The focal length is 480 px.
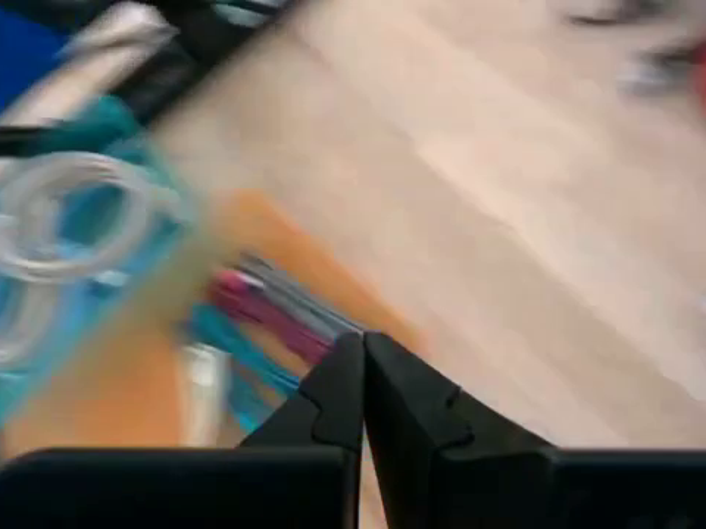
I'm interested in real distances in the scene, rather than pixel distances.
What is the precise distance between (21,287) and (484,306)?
0.378 meters

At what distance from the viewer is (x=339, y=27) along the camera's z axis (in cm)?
45.4

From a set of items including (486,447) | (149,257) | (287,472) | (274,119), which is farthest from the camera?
(274,119)

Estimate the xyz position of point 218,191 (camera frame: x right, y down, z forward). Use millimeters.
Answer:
(-121, -65, 416)

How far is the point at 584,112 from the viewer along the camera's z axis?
370 millimetres

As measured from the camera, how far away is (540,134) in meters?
0.371

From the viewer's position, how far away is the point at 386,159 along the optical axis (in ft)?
1.283

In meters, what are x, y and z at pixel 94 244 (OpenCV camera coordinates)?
(-0.227, -0.017, 0.396)

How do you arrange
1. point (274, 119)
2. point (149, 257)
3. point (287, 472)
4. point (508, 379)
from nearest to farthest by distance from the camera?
point (287, 472)
point (508, 379)
point (149, 257)
point (274, 119)

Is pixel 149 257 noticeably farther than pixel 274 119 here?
No

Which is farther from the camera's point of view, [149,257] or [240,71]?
[240,71]

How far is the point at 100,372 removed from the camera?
0.367 m

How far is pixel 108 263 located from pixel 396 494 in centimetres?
34.4

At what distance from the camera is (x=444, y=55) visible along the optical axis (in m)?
0.415

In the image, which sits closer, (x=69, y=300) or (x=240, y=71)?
(x=69, y=300)

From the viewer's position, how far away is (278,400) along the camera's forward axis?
0.337 meters

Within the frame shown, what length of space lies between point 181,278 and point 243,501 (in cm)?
36.5

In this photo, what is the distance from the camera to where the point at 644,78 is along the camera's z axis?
370 millimetres

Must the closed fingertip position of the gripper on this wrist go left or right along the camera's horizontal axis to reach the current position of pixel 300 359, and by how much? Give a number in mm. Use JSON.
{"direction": "left", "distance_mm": 40}

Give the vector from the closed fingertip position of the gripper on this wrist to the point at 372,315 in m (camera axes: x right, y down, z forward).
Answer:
(0.013, 0.018, 0.239)

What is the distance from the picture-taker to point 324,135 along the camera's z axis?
413 millimetres

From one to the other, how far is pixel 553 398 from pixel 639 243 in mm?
120

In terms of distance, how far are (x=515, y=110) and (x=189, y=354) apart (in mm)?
321

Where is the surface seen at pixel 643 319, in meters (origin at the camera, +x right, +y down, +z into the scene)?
(0.182, 0.035, 0.313)

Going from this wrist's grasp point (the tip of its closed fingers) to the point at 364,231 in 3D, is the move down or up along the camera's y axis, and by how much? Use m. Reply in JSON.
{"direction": "up", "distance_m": 0.045}

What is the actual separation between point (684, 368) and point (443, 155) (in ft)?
0.697

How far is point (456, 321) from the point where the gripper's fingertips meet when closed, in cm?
23.7
